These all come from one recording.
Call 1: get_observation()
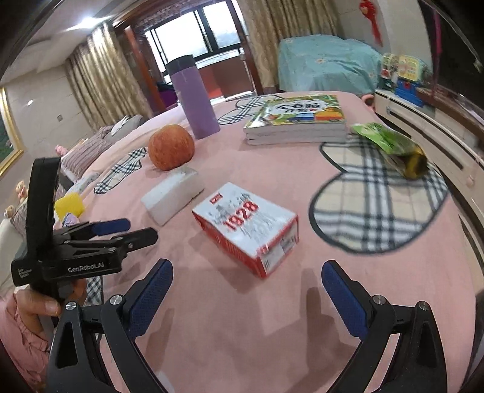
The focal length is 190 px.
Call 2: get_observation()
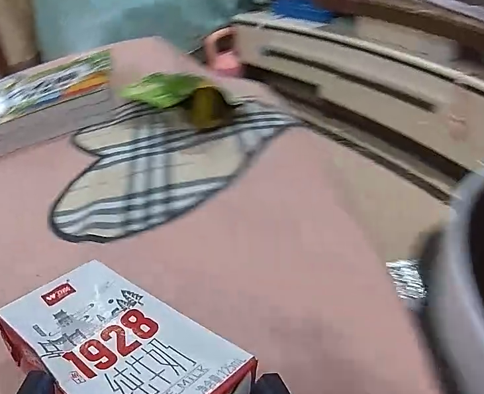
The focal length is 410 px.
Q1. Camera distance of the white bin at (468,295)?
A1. ~0.123 m

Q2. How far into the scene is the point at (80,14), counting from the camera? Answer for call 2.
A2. ~1.572 m

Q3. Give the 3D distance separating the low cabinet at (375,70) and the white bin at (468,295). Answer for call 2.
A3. ~1.111 m

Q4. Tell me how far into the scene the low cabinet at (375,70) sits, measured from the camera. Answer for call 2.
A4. ~1.109 m

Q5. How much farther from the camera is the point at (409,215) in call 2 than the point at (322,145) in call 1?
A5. 0.726 m

